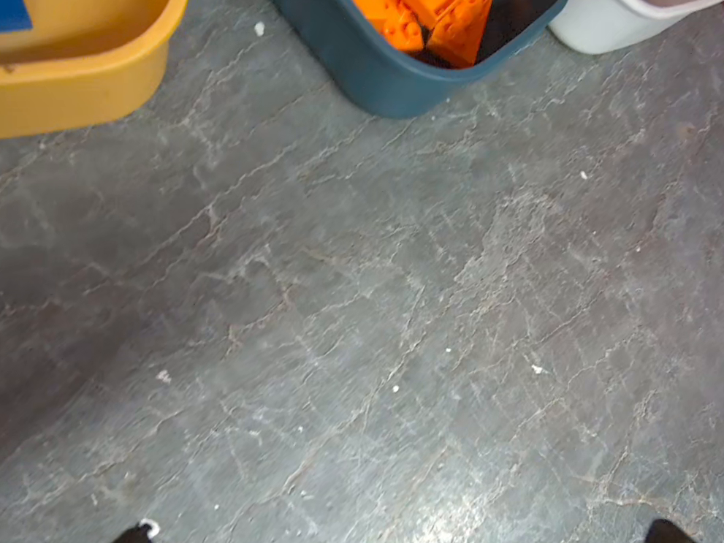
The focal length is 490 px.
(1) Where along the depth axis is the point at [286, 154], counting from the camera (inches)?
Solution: 10.7 in
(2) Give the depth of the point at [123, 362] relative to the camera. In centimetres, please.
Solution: 22.6 cm
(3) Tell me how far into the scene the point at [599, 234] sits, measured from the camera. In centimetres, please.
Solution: 33.6 cm
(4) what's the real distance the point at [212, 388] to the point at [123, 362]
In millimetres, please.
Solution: 39 mm
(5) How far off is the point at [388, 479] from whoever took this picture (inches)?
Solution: 9.9 in
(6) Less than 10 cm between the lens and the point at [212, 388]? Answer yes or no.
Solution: No
